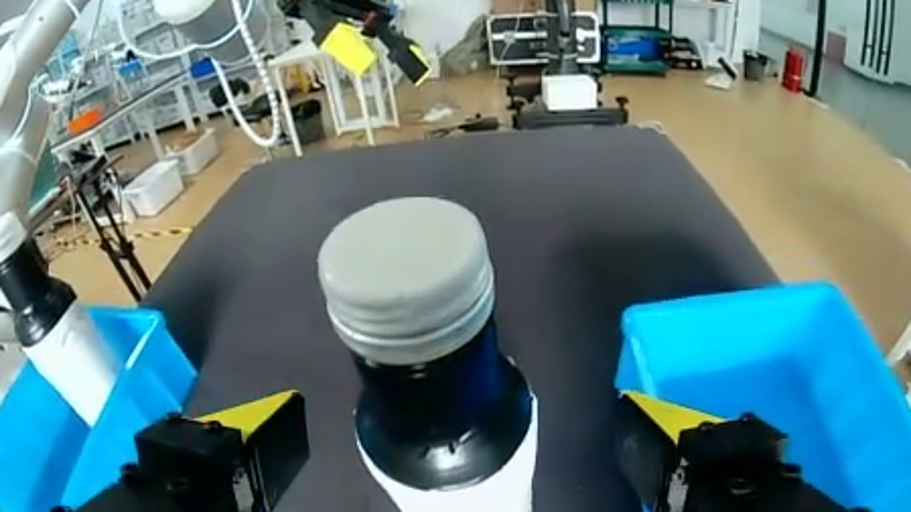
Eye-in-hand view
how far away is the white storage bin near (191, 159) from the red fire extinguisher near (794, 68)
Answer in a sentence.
A string stretched from the red fire extinguisher near (794, 68) to the white storage bin near (191, 159) would measure 514.0 centimetres.
